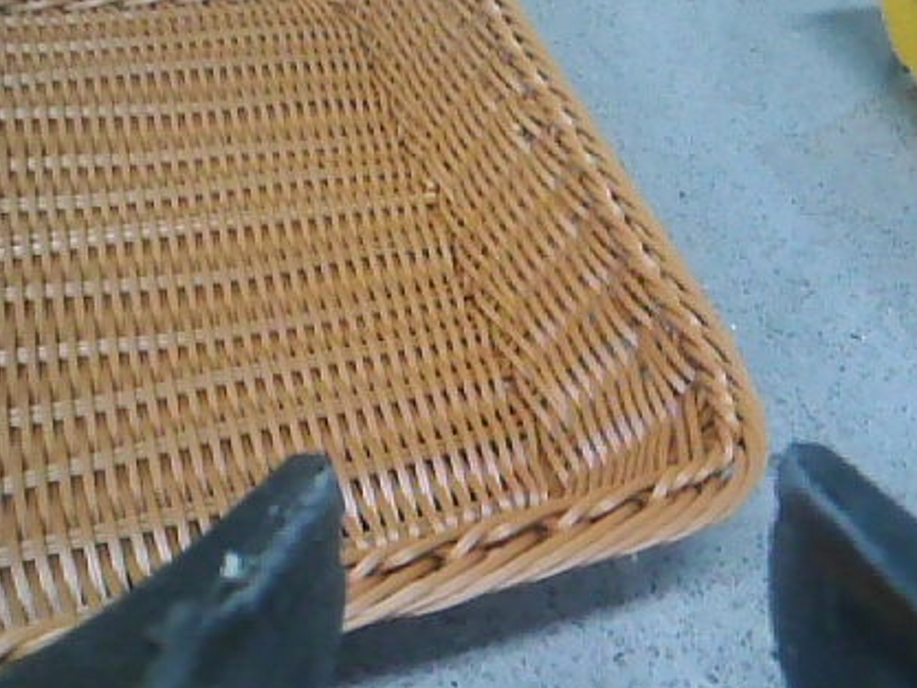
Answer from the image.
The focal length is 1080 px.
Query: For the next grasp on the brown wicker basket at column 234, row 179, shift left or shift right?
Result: left
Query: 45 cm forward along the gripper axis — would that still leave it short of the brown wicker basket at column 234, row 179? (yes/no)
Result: no
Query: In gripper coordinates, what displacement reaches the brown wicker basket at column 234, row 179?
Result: left: 10.5 cm / down: 2.9 cm / forward: 26.0 cm
